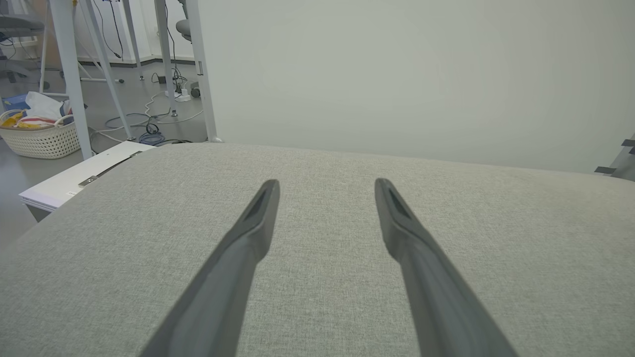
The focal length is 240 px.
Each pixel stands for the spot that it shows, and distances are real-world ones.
The spot at (x=199, y=50) and the spot at (x=96, y=108) are 148.5 cm apart.
The spot at (x=209, y=17) and the spot at (x=222, y=275) are 65.6 cm apart.
The spot at (x=554, y=13) and the spot at (x=252, y=96) are 70.0 cm apart.
Looking through the camera, the spot at (x=67, y=63) is about 74.6 cm away.
From the lens, the spot at (x=252, y=96) is about 64.3 cm away.
Of the spot at (x=96, y=108) and the spot at (x=209, y=17), the camera is farther from the spot at (x=96, y=108).
Of the spot at (x=554, y=13) and the spot at (x=222, y=275), the camera is farther from the spot at (x=554, y=13).
The scene depth at the spot at (x=199, y=50) is 59.1 cm.
